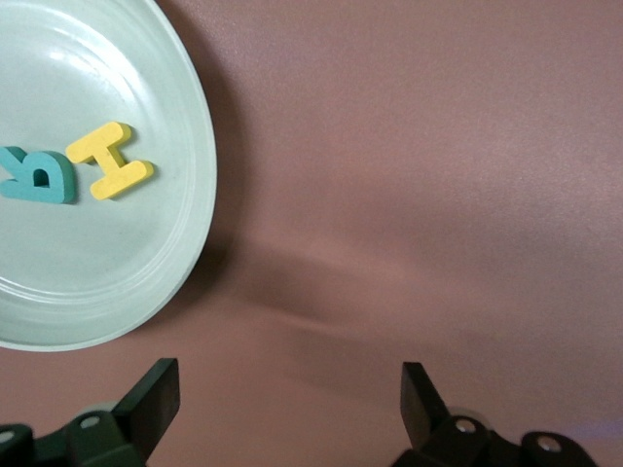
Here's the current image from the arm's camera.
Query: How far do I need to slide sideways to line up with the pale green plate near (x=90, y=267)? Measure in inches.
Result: left by 4
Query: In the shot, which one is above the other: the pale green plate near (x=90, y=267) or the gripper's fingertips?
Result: the pale green plate near (x=90, y=267)
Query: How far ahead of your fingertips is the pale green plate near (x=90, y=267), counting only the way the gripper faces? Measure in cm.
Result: 4
